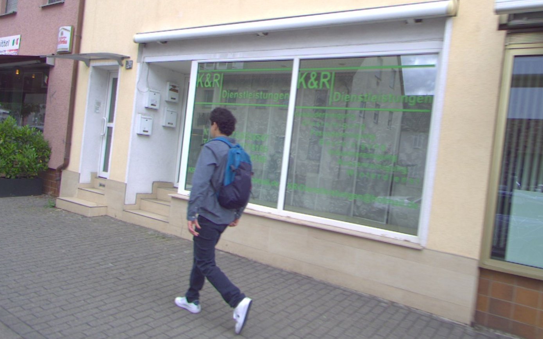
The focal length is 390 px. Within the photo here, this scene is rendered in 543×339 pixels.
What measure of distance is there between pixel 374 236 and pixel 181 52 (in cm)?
406

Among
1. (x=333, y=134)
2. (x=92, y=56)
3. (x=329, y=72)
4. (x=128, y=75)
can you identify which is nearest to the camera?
(x=329, y=72)

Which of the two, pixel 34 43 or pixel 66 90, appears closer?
pixel 66 90

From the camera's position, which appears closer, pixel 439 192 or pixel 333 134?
pixel 439 192

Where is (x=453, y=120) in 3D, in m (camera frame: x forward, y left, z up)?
(3.70, -1.81, 0.47)

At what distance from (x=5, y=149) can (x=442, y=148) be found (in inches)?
305

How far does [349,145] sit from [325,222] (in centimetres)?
130

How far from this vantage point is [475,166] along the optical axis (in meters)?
3.56

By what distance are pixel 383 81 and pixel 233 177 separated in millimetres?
2942

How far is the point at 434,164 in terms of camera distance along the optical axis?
3793 millimetres

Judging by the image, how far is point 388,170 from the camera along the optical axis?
4186mm

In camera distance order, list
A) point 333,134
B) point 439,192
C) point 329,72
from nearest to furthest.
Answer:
1. point 439,192
2. point 329,72
3. point 333,134

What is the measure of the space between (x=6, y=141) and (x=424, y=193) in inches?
296

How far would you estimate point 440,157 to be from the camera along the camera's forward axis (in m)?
3.73

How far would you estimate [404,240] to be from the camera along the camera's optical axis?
402cm

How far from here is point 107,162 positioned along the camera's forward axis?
25.4ft

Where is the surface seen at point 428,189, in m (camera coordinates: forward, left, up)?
(3.89, -1.64, -0.20)

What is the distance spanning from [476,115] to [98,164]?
6670 millimetres

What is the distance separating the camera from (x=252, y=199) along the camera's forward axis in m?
3.12

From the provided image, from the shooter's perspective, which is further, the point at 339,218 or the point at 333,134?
the point at 333,134

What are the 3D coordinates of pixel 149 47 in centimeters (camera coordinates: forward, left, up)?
(657, 200, 194)

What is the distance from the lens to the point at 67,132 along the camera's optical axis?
7.77 m

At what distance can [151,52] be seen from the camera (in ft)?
21.5
